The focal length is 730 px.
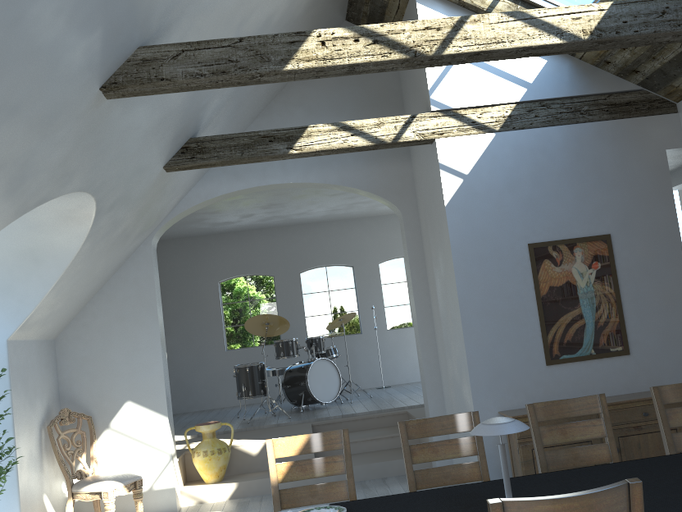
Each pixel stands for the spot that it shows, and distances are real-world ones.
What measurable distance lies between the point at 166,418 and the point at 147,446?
1.06ft

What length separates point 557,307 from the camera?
621 cm

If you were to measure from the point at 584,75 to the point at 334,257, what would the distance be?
267 inches

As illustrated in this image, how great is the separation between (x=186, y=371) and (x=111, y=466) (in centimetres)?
521

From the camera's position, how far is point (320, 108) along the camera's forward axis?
759 centimetres

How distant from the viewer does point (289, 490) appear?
3985 mm

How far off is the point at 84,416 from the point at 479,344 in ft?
12.5

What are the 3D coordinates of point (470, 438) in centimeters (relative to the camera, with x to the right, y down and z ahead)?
(73, 103, 409)

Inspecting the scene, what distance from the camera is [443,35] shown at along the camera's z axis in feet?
14.3

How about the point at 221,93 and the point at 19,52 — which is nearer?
the point at 19,52

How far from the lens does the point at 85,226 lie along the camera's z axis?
5.72 meters

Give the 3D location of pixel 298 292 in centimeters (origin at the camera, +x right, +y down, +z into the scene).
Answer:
(-73, 63, 1252)

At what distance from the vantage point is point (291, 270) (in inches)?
494

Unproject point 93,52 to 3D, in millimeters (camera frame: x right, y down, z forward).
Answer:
(-1310, -1075, 3859)

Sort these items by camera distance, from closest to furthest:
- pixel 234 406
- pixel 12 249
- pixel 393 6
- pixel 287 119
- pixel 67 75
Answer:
pixel 67 75 → pixel 12 249 → pixel 393 6 → pixel 287 119 → pixel 234 406

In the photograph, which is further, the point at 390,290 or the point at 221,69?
the point at 390,290

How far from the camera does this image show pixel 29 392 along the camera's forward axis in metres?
6.35

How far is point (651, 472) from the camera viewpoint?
3284 mm

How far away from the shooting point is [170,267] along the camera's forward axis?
40.8 feet

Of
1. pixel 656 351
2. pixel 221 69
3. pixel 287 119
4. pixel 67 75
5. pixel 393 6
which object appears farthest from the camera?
pixel 287 119

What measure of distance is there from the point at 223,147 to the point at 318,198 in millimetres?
4219

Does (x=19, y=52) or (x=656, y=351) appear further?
(x=656, y=351)

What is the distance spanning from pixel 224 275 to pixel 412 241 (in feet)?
18.8
